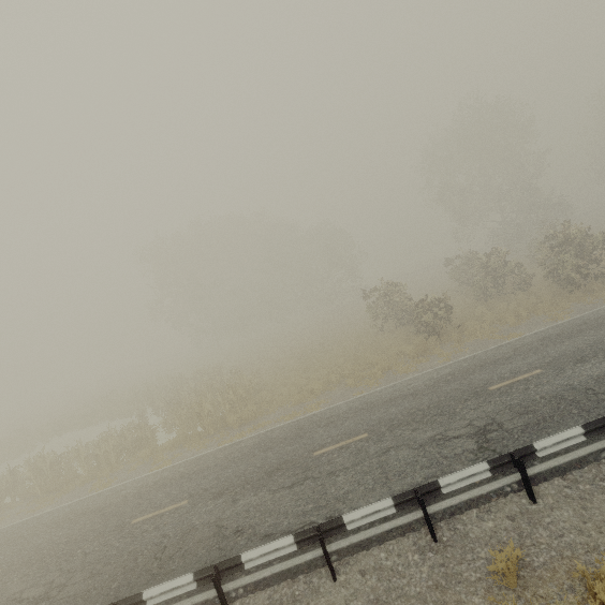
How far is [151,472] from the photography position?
13798 millimetres

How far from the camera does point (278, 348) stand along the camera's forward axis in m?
33.7

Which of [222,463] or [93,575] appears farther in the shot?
[222,463]

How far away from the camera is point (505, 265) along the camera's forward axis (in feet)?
72.9

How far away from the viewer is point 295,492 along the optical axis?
9.06 metres

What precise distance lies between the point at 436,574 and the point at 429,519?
31.7 inches

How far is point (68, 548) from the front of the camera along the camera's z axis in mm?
9971

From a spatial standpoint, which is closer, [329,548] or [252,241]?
[329,548]

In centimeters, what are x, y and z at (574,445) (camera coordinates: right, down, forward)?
(580, 306, 763)

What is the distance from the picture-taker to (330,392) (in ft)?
54.3

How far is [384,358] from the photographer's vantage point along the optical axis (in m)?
18.3

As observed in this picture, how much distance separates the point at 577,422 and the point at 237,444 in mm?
10821

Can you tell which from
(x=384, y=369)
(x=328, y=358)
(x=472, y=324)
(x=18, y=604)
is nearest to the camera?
(x=18, y=604)

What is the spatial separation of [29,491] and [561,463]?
69.6 ft

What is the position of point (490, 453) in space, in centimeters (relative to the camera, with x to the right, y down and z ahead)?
(434, 349, 819)

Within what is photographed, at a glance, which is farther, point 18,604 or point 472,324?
point 472,324

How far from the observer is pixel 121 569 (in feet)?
27.4

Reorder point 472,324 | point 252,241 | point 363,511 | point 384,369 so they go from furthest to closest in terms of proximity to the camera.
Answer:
1. point 252,241
2. point 472,324
3. point 384,369
4. point 363,511

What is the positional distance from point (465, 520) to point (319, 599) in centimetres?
309
